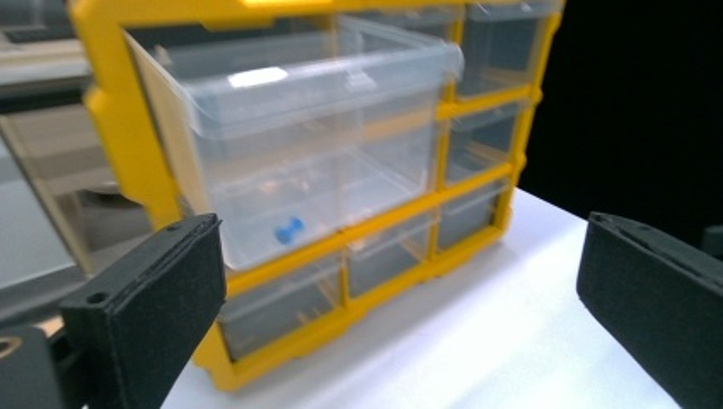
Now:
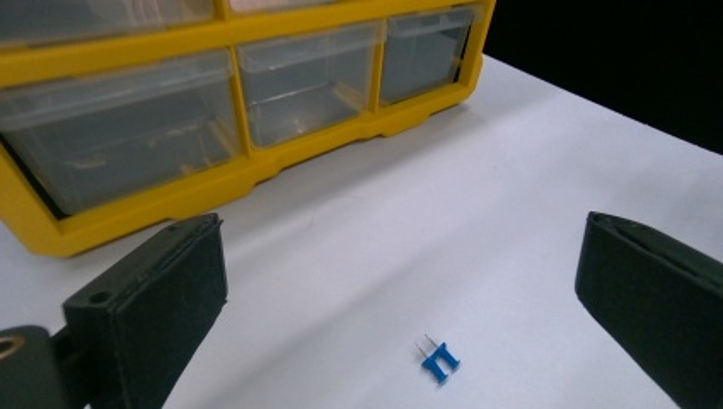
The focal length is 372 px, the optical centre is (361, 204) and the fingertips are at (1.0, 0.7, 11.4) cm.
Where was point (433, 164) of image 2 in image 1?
[479, 300]
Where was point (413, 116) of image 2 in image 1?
[460, 259]
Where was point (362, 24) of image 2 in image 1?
[424, 212]
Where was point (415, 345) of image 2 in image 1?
out of view
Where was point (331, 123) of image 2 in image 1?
[401, 272]
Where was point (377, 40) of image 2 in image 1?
[433, 221]
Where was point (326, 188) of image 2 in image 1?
[400, 326]
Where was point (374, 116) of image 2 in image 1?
[431, 264]
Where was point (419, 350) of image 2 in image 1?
out of view
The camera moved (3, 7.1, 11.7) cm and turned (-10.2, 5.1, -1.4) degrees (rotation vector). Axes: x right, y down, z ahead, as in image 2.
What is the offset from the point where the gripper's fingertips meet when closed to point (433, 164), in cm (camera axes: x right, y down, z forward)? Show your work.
In image 1: (479, 300)
Lens distortion: small
Corrected for the turn = (479, 300) rotated by (10.2, -5.1, 1.4) degrees = (439, 233)
Disparity in y = 233 - 164 = 69 px
Pixels from centre = 233 - 204 = 29 px
Depth = (focal length * move down - pixels from centre * move ahead) / disparity = (372 * 7.1 - 29 * 11.7) / 69 = (2641.2 - 339.3) / 69 = 2301.9 / 69 = 33.4 cm
Right of the camera = (x - centre x) * depth / focal length = (433 - 361) * 33.4 / 372 = 6.5 cm
Down from the camera = (y - centre y) * depth / focal length = (164 - 204) * 33.4 / 372 = -3.6 cm
Offset = (right, down, depth) - fingertips = (6.5, -3.6, 33.4) - (1.0, 0.7, 11.4) = (5.5, -4.3, 22.0) cm
Between the fingers? no
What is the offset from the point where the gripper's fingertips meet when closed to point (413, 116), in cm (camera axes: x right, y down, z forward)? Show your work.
In image 1: (460, 259)
Lens distortion: small
Corrected for the turn = (460, 259) rotated by (10.2, -5.1, 1.4) degrees = (424, 194)
Disparity in y = 194 - 116 = 78 px
Pixels from centre = 194 - 204 = -10 px
Depth = (focal length * move down - pixels from centre * move ahead) / disparity = (372 * 7.1 - (-10) * 11.7) / 78 = (2641.2 - (-117)) / 78 = 2758.2 / 78 = 35.4 cm
Right of the camera = (x - centre x) * depth / focal length = (413 - 361) * 35.4 / 372 = 4.9 cm
Down from the camera = (y - centre y) * depth / focal length = (116 - 204) * 35.4 / 372 = -8.4 cm
Offset = (right, down, depth) - fingertips = (4.9, -8.4, 35.4) - (1.0, 0.7, 11.4) = (3.9, -9.1, 24.0) cm
Between the fingers? no
